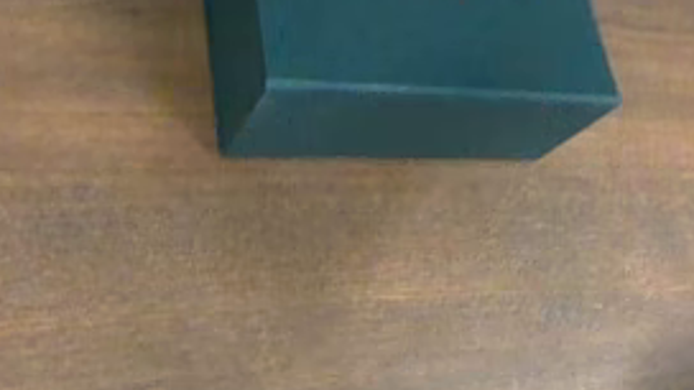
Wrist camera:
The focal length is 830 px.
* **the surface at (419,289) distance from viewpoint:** 18.1 inches
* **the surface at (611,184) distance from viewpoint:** 21.3 inches
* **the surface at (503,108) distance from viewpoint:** 16.9 inches
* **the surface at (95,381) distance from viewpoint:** 14.8 inches
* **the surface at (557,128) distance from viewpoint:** 18.5 inches
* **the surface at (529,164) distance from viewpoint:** 20.5 inches
